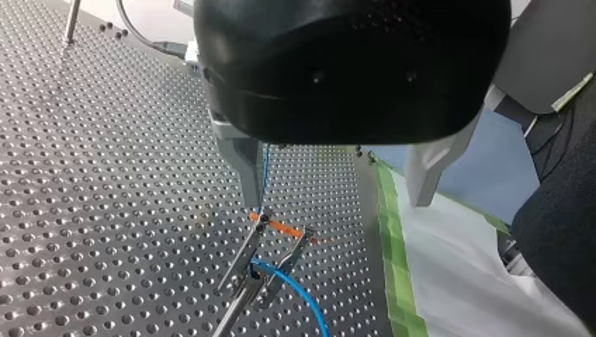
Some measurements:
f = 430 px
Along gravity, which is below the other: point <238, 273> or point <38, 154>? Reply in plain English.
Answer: It's point <38, 154>.
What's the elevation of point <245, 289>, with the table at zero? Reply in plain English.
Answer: Its height is 4.5 inches.
